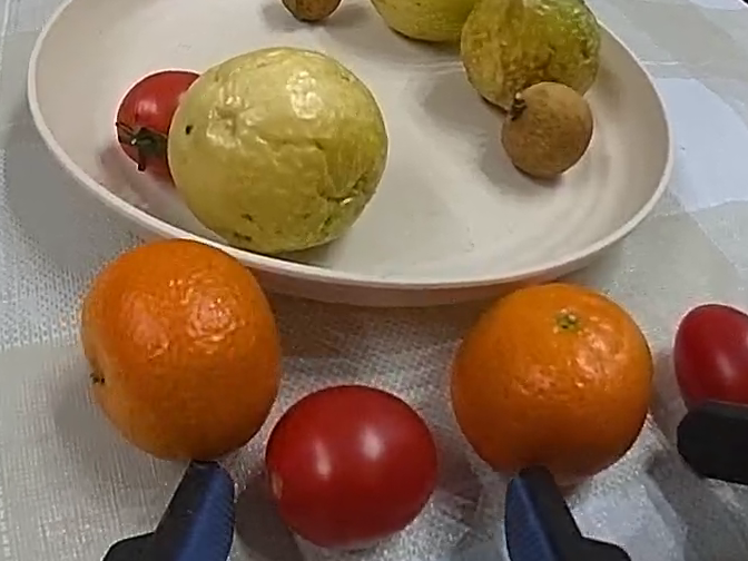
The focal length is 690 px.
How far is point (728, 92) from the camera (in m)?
0.336
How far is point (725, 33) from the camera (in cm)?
39.4
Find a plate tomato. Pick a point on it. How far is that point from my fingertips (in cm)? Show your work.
Where the fingertips would meet: pixel (365, 480), depth ≈ 13.1 cm
Plate tomato: pixel (351, 455), depth ≈ 13.2 cm
Ahead = object depth - fingertip depth = 13.2 - 13.1 = 0.1 cm
Right of the fingertips ≈ -0.3 cm
Down from the fingertips ≈ -0.5 cm
Straight-line distance = √(ahead² + right² + down²) = √(0.1² + (-0.3)² + (-0.5)²) = 0.6 cm
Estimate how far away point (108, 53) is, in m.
0.245
